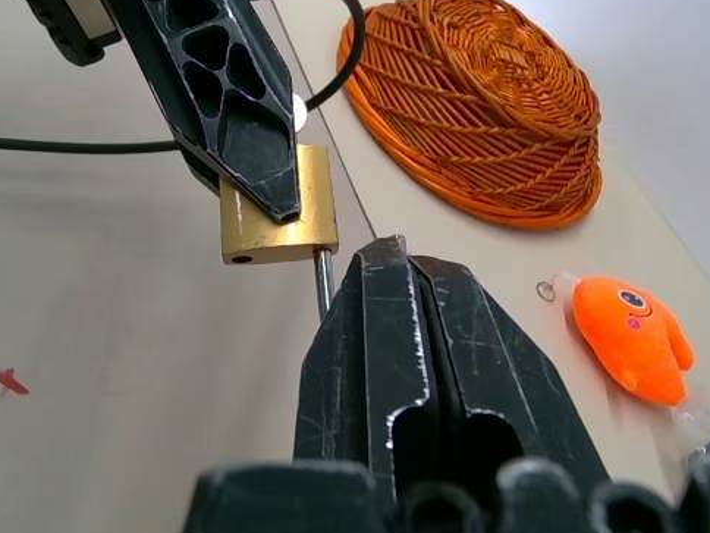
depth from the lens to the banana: No banana visible.
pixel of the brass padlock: 279,223
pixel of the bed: No bed in view.
